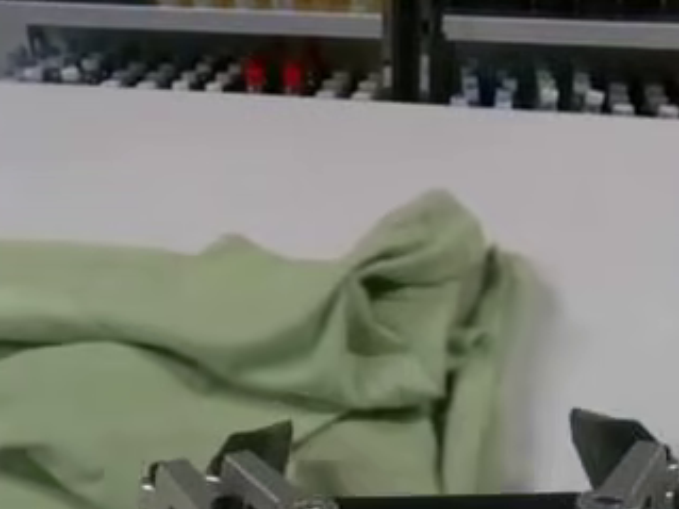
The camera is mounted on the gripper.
Q: Please tell me the depth of the spot at pixel (216, 354) as seen from the camera.
A: 28.6 cm
Q: Please tell me the depth of the spot at pixel (267, 326) as seen from the camera.
A: 28.7 cm
Q: Please tell me the depth of the spot at pixel (488, 214) as seen from the camera.
A: 40.9 cm
